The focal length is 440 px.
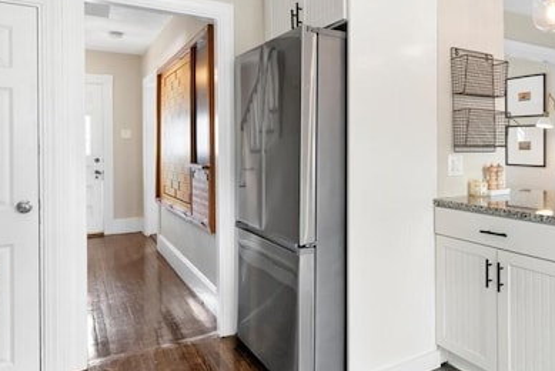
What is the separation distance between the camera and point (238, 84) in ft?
8.58

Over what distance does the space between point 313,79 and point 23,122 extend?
151 cm

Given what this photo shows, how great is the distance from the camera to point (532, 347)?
186 cm

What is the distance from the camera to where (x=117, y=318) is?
3.22 m

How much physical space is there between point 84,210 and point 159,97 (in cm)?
303

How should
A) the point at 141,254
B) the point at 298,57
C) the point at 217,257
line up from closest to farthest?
1. the point at 298,57
2. the point at 217,257
3. the point at 141,254

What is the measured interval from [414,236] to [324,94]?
0.89 metres

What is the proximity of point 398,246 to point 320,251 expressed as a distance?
1.48 ft

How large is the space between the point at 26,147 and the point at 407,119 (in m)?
1.96

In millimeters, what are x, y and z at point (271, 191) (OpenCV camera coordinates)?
(-23, 28, 2248)

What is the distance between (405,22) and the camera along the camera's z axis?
2145mm

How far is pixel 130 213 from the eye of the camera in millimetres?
6349

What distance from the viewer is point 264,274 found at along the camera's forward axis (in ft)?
7.81

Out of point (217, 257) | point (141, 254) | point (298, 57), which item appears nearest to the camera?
point (298, 57)

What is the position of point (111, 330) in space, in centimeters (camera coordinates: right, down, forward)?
(-107, 93, 303)

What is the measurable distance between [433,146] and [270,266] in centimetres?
107

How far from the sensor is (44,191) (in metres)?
2.38

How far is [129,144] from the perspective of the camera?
627cm

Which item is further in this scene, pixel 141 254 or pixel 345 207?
pixel 141 254

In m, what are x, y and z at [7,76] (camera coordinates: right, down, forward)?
(-1.35, -0.56, 2.27)

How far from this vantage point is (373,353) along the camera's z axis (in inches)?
86.0

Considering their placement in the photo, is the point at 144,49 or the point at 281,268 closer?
the point at 281,268
